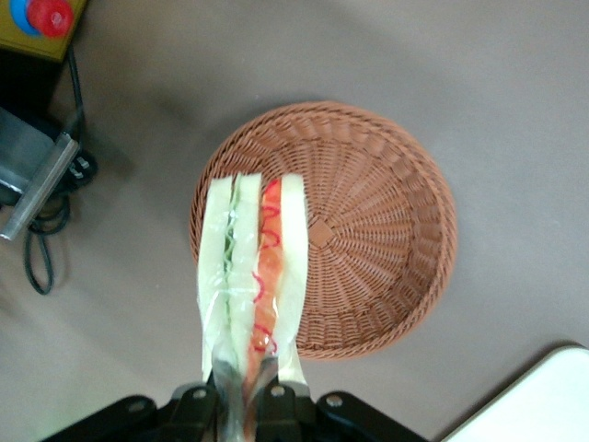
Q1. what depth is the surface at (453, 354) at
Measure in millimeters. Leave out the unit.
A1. 460

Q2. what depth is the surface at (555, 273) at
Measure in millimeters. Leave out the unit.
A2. 415

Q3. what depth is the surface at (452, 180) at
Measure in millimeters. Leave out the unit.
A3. 405

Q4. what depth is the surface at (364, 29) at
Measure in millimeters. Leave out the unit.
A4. 381

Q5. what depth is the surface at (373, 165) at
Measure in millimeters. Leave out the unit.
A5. 402

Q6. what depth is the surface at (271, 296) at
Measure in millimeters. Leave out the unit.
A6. 145

